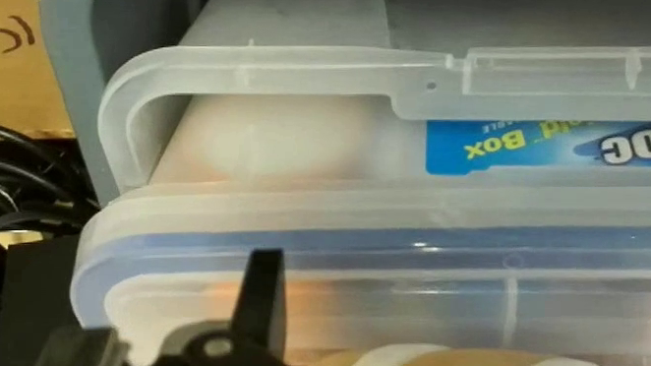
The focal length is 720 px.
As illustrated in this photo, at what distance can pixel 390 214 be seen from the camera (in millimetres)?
224

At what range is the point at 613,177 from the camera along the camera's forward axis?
0.732 feet

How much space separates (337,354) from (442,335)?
0.036m

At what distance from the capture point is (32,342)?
1.266ft

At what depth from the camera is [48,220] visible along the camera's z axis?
0.387 metres

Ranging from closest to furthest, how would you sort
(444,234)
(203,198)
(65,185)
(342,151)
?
(444,234)
(203,198)
(342,151)
(65,185)

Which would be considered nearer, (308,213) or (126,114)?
(308,213)

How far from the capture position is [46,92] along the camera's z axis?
410mm

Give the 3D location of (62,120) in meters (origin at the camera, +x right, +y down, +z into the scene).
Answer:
(-0.138, -0.033, 0.387)

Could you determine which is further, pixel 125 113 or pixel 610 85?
pixel 125 113

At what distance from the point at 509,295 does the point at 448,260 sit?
2.4 centimetres

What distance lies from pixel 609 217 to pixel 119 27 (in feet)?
0.633

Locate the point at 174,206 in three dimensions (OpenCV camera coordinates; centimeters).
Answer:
(-5.0, 0.8, 24.0)

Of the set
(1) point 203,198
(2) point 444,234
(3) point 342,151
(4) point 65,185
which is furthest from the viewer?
(4) point 65,185

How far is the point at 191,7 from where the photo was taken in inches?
14.61

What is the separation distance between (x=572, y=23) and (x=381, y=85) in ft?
0.318

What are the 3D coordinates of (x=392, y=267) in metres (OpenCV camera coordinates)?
(0.021, 0.026, 0.223)

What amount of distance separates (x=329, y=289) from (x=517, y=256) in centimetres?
5.9

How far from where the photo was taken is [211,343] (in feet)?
0.375

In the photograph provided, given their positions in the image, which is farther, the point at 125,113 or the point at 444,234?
the point at 125,113

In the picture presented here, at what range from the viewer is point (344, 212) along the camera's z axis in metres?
0.229

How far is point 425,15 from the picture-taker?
0.306 metres
